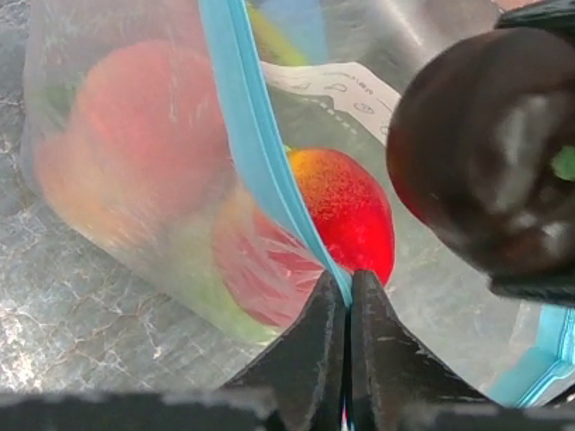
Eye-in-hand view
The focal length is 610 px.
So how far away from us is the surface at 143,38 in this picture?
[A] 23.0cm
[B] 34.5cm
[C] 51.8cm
B
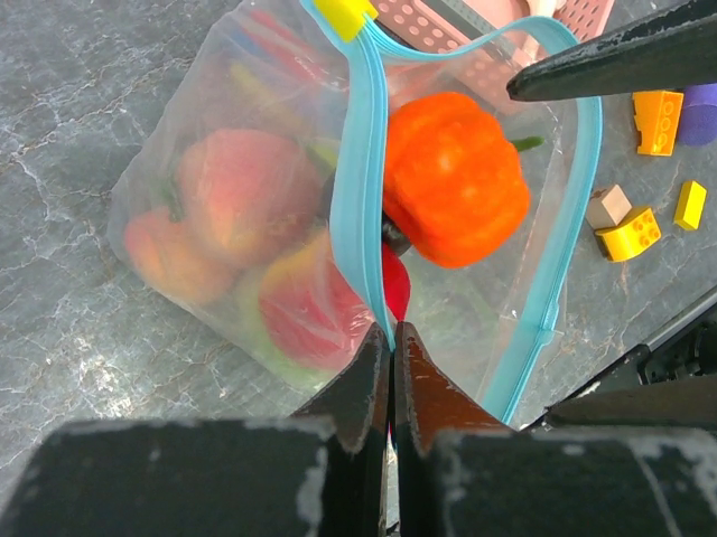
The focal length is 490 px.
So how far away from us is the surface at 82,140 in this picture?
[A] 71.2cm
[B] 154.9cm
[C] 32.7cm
C
